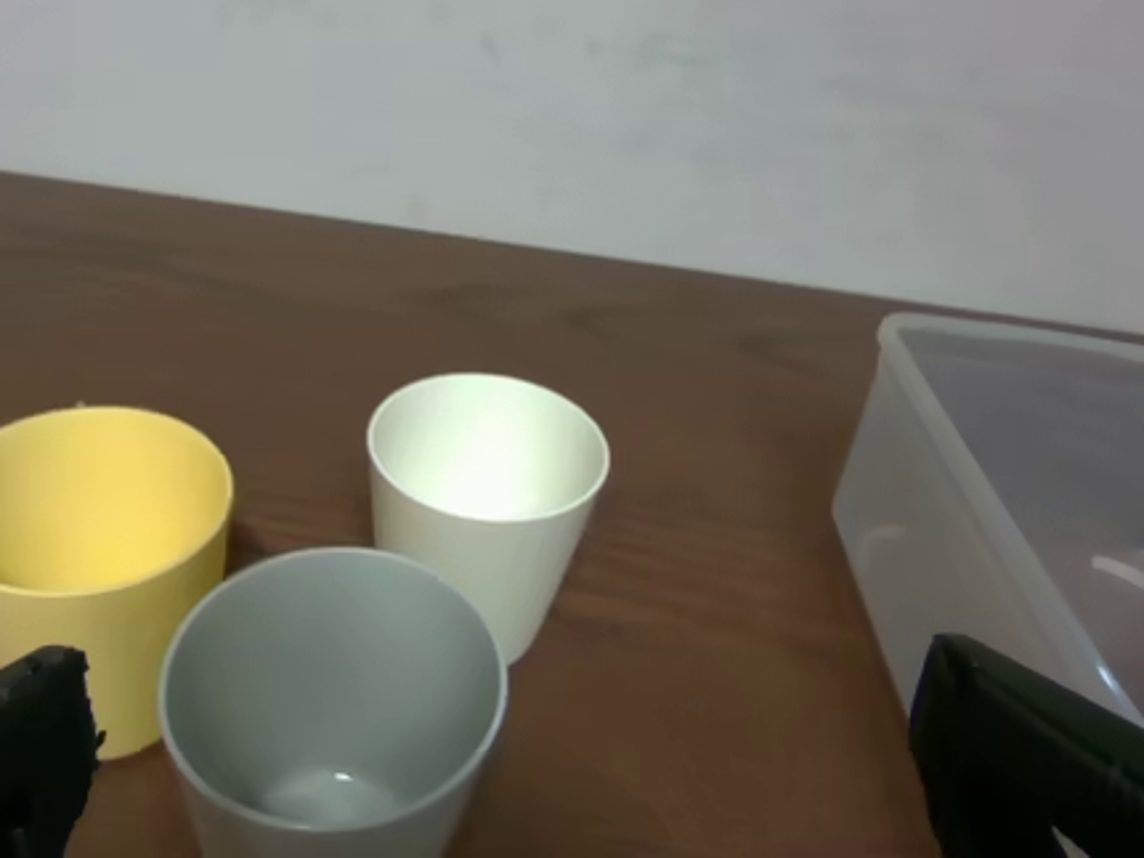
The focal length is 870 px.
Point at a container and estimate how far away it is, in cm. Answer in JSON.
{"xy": [1084, 495], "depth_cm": 38.3}
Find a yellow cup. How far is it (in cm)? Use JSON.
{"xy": [75, 511], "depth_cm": 26.9}
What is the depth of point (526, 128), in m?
0.570
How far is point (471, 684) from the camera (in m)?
0.214
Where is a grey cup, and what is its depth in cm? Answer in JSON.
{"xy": [335, 686], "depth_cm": 24.3}
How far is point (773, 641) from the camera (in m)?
0.330
